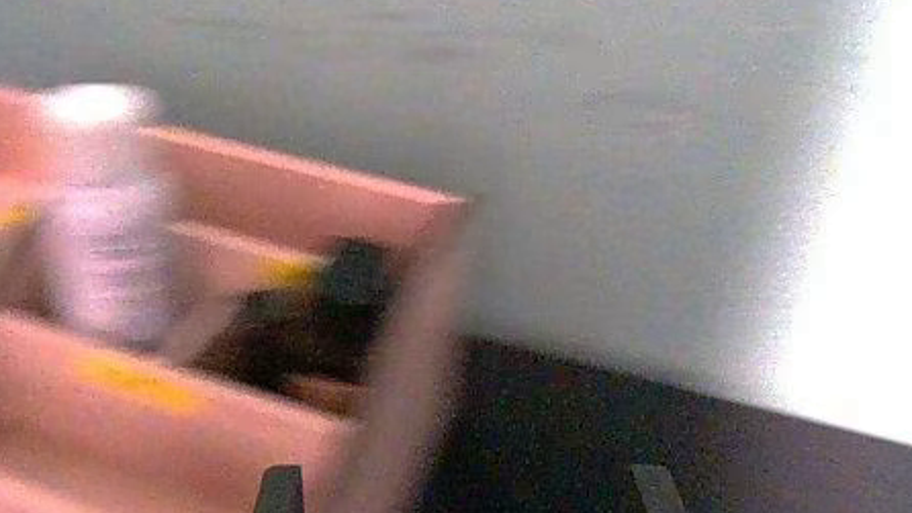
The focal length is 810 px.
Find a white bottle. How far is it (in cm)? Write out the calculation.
Pixel: (113, 203)
Endpoints: (48, 216), (170, 216)
Span in the image = 170 − 48 = 122 px
Actual span ≈ 4.3 cm
Depth = focal length × actual span / span in the image = 810 × 4.3 / 122 = 28.5 cm
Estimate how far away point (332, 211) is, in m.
0.371
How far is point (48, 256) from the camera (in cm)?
34.4
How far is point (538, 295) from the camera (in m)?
0.473
